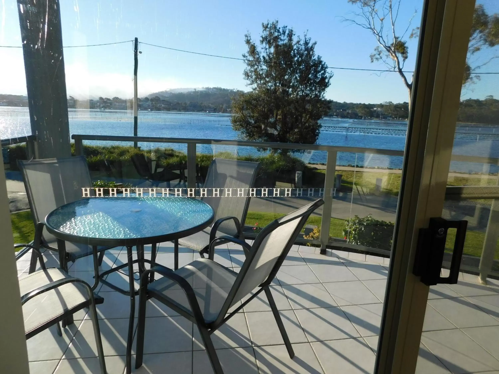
From the image, estimate how long the chair backrest at (269, 253) really is. Roughly is fine.
2 ft

Which is larger when measured along its greatest length, the table glass top or the door lock?
A: the door lock B: the table glass top
B

